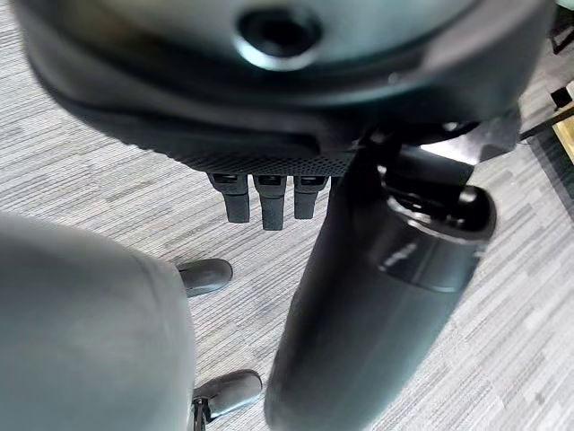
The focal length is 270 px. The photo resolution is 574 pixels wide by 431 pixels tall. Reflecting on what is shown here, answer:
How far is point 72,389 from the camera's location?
98 millimetres

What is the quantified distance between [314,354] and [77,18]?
0.079 meters

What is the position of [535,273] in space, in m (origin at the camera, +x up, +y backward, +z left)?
(-0.138, -0.805, -0.694)

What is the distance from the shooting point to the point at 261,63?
45 millimetres

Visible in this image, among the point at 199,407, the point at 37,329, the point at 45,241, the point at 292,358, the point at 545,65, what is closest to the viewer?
the point at 292,358

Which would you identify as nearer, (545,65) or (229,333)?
(229,333)

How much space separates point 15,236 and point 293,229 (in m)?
0.520

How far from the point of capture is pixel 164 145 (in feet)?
0.216

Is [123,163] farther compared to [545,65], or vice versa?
[545,65]

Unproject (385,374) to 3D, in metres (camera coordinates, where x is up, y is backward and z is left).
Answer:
(-0.035, -0.065, -0.020)

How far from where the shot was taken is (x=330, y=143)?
0.062m

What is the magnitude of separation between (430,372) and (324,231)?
76.4 cm

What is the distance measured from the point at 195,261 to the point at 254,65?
56.1 centimetres

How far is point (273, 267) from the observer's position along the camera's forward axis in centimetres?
61.1

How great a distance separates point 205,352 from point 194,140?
0.592 m

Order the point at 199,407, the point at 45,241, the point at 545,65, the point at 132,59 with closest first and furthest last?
the point at 132,59 → the point at 45,241 → the point at 199,407 → the point at 545,65

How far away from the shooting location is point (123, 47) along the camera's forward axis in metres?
0.043

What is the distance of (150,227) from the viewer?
56.6 centimetres

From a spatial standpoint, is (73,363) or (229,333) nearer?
(73,363)

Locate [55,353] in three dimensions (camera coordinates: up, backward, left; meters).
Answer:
(-0.046, -0.099, 0.090)

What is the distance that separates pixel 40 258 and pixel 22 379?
56mm

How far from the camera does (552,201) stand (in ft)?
2.819

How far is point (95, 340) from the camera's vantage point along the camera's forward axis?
0.377 ft
